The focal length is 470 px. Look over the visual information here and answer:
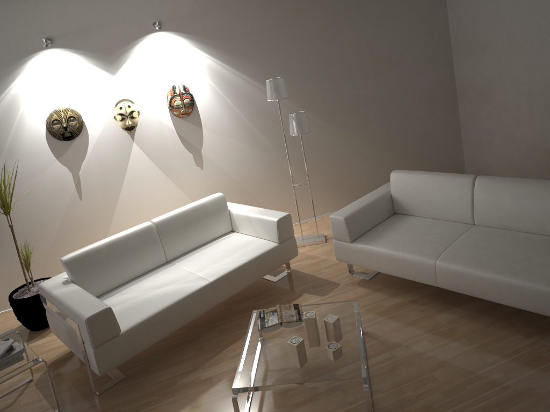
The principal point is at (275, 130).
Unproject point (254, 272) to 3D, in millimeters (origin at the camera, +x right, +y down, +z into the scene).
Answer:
(-160, 1102, 3646)

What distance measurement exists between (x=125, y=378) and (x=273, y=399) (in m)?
1.06

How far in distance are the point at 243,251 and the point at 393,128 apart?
2.59 m

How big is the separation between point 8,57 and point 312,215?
11.1 feet

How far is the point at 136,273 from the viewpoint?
3627 millimetres

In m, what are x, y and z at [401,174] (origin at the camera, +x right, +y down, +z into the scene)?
(1.06, 0.36, 3.95)

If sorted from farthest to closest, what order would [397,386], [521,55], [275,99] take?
[521,55]
[275,99]
[397,386]

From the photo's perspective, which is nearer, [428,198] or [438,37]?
[428,198]

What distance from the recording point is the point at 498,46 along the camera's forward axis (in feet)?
16.3

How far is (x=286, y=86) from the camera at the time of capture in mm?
5023

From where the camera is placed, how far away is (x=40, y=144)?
4.32 m

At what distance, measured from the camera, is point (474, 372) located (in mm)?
2590

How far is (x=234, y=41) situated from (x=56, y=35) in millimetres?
1665

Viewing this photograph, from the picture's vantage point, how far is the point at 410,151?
5604mm

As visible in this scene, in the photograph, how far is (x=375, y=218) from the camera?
382 cm

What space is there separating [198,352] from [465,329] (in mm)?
1763

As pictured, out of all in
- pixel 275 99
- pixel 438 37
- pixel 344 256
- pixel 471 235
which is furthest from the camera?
pixel 438 37

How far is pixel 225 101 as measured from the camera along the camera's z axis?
15.9 feet

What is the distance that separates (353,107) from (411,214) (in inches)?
68.4

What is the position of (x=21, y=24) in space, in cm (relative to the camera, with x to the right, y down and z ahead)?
(-225, -94, 417)

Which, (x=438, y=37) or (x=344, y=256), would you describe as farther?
(x=438, y=37)

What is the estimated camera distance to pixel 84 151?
4450mm

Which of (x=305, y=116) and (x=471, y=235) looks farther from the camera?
(x=305, y=116)
